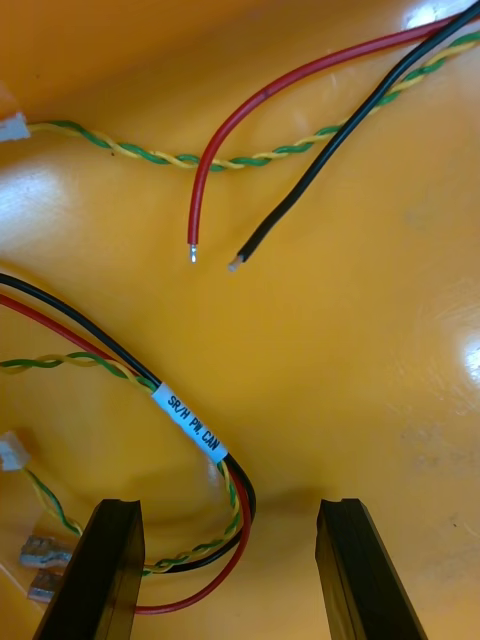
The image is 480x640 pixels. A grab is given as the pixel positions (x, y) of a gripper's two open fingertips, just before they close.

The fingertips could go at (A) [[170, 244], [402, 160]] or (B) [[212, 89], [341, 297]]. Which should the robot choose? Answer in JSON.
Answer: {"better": "B", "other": "blocked"}

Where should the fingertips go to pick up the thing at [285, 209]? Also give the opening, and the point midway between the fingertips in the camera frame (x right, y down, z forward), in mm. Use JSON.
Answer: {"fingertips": [[238, 144], [330, 245]], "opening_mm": 25, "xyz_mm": [10, -23, 74]}

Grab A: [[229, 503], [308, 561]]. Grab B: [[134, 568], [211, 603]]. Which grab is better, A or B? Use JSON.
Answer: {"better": "B", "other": "slips"}

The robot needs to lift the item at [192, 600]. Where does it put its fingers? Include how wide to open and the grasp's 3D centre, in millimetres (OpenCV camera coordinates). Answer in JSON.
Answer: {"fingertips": [[175, 546], [244, 587]], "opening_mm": 27, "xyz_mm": [-6, 73, 115]}

